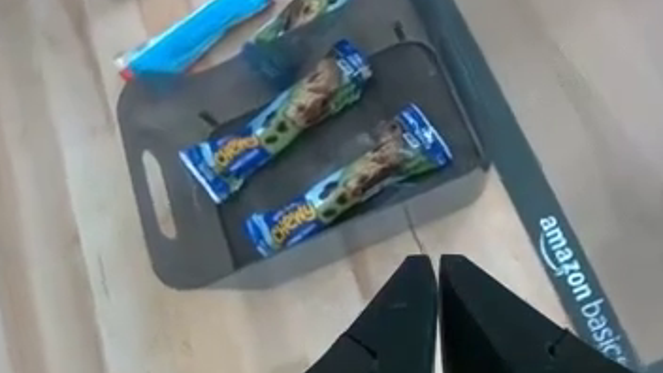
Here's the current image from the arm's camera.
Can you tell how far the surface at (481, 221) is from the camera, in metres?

0.365

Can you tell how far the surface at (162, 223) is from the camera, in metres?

0.362

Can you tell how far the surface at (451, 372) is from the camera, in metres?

0.092

